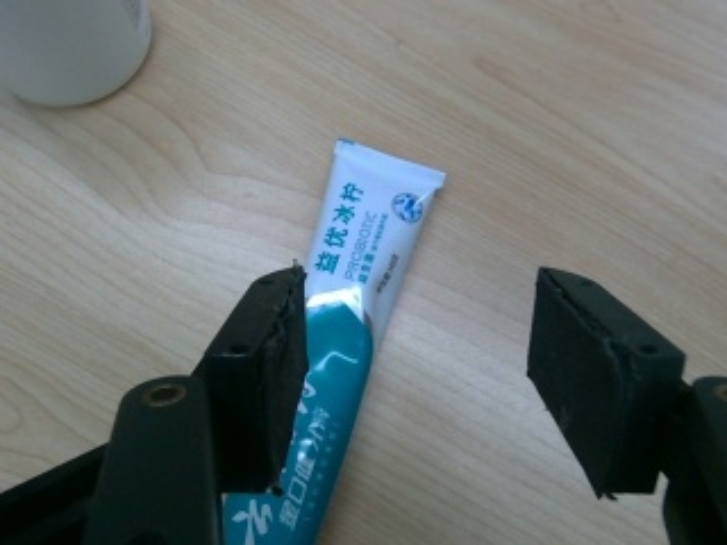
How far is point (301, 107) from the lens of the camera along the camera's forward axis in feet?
0.707

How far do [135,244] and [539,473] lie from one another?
0.177m

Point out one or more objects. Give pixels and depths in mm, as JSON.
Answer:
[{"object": "toothpaste tube", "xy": [357, 284], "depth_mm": 175}]

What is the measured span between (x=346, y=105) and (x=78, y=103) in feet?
0.370

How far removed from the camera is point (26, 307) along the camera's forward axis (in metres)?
0.191

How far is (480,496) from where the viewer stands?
0.175 metres

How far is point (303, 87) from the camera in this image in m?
0.218

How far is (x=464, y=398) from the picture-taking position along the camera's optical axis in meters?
0.183

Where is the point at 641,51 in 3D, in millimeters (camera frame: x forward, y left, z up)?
(224, -130, 103)

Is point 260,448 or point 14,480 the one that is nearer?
point 260,448

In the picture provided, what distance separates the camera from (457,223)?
0.202 m

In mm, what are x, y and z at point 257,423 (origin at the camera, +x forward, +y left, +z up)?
(72, 15, -22)

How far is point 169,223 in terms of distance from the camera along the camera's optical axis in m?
0.201

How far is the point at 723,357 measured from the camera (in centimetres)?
18.7

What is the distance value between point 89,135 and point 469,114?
16.3 centimetres

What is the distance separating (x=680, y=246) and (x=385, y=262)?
12.5 centimetres

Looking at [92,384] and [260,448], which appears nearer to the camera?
[260,448]

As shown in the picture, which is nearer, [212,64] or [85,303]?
[85,303]
